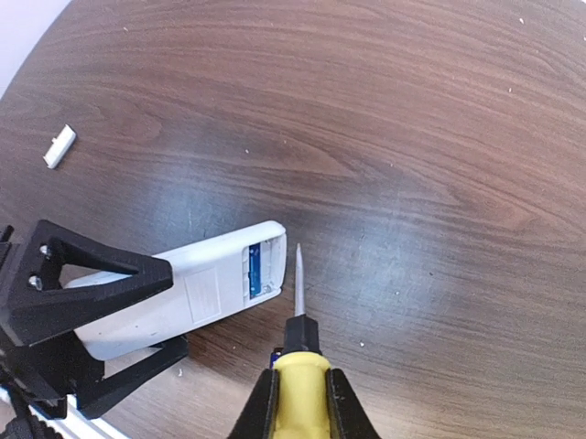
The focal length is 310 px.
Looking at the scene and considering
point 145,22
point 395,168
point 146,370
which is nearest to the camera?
point 146,370

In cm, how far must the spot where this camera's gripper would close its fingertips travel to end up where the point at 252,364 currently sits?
12.3

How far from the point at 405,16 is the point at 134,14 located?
0.358 m

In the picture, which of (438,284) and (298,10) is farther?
(298,10)

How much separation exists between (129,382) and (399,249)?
0.191m

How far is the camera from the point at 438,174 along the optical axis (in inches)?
8.67

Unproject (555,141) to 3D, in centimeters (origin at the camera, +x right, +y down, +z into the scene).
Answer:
(24.1, -7.2, 21.5)

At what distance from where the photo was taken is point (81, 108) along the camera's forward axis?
0.291m

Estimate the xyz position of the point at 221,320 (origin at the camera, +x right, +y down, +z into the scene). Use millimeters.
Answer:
(-55, 74, 211)

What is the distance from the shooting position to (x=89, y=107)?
289mm

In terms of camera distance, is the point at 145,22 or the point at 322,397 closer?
the point at 322,397

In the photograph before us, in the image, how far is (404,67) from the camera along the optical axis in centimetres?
25.0

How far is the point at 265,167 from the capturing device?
23.8 centimetres

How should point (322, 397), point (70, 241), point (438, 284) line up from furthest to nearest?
point (438, 284) > point (70, 241) > point (322, 397)

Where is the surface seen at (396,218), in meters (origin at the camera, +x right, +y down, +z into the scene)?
(0.071, 0.000, 0.215)

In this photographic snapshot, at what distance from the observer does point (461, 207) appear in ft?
0.693

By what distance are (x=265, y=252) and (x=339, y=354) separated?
0.086 meters

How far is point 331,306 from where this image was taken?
0.672 ft

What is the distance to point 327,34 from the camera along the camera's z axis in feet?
0.885

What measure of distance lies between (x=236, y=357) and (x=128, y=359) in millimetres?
97

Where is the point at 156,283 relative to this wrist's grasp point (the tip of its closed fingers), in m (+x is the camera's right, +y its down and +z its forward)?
(-0.064, -0.026, 0.033)

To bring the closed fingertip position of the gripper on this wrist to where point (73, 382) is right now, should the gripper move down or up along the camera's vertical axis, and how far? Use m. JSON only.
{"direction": "down", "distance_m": 0.038}

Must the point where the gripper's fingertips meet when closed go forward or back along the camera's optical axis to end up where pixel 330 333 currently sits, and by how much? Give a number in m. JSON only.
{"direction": "forward", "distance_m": 0.108}

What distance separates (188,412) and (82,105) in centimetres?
34.4

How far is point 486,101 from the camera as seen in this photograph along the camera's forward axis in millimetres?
232

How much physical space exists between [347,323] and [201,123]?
20.2 cm

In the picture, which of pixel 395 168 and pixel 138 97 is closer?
pixel 395 168
